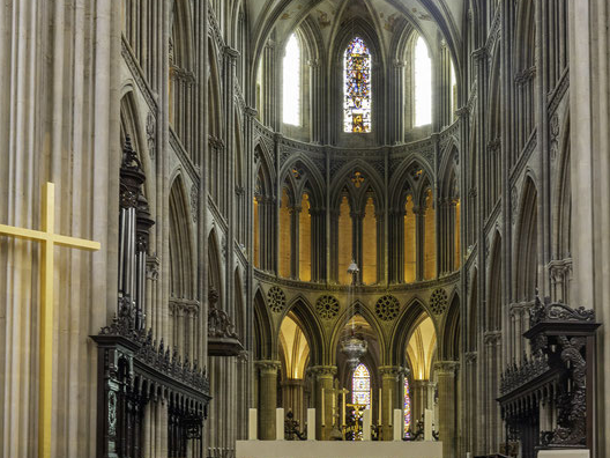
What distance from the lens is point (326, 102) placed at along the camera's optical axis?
47.0 meters

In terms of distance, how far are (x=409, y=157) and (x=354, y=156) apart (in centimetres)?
216

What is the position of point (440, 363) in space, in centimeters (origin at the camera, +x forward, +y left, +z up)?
(4386, -493, -489)

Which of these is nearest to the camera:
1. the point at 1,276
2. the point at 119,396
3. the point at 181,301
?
the point at 1,276

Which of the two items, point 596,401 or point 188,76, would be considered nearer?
point 596,401

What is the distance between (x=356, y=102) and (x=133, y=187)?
28392 mm

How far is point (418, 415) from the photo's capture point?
48.2 metres

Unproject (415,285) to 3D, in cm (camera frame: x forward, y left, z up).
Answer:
(4557, -415, -211)

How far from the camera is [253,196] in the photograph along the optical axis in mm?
42067

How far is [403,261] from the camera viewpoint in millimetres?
46224

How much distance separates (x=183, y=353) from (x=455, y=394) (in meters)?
17.4

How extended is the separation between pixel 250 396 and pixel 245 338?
7.11 feet

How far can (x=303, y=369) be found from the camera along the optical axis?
50586mm

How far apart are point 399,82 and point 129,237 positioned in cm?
2839

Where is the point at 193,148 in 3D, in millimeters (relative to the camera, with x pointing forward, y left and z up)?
(30284, 2775, 1997)

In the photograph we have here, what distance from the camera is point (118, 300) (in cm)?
1925

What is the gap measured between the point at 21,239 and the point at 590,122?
8.26 metres

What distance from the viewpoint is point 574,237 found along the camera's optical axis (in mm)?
17865

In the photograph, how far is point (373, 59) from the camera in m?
47.7

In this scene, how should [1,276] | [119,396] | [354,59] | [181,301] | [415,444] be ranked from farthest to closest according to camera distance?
[354,59], [181,301], [119,396], [1,276], [415,444]

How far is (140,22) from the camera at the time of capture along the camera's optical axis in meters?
23.7

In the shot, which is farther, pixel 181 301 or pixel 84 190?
pixel 181 301

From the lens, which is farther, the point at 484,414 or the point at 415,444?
the point at 484,414
